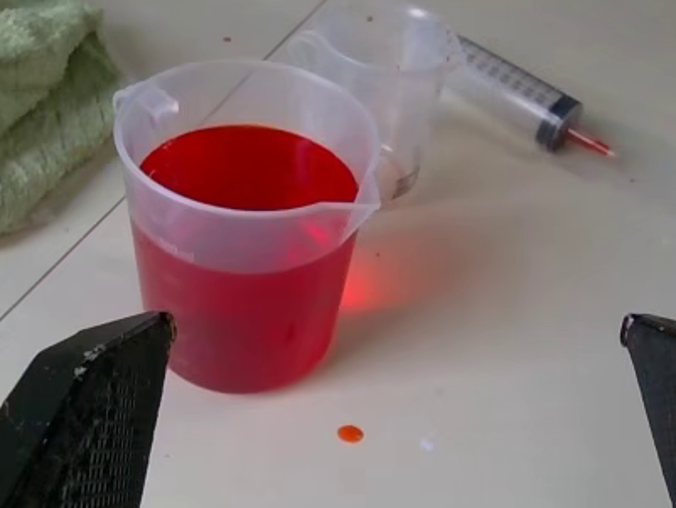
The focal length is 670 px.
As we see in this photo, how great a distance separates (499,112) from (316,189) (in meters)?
0.214

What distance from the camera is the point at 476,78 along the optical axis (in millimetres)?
453

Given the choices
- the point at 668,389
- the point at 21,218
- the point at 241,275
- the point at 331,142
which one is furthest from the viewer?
the point at 21,218

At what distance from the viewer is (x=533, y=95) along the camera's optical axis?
434 mm

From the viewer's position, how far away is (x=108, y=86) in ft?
1.324

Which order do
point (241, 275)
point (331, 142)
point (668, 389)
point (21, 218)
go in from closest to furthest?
point (668, 389) → point (241, 275) → point (331, 142) → point (21, 218)

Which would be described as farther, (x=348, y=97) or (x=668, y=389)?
(x=348, y=97)

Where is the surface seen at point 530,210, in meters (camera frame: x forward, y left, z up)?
(0.395, -0.114, 0.026)

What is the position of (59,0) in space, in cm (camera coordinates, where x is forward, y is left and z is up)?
(43.9, 18.2, 16.6)

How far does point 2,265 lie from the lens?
31.4cm

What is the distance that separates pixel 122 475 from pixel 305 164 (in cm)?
21.5

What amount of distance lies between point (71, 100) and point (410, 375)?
254 millimetres

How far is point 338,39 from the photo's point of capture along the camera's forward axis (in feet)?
1.187

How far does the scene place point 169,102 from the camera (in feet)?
0.873

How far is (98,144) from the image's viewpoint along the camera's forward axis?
0.373 metres

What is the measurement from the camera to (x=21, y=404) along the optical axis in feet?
0.223

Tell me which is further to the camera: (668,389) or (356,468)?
(356,468)

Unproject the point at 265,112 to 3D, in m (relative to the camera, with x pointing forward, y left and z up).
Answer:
(0.281, 0.030, 0.059)

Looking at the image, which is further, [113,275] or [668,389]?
[113,275]

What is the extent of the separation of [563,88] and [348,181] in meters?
0.302

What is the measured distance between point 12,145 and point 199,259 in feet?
0.597

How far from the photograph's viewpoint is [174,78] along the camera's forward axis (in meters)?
0.265

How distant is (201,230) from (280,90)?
85mm
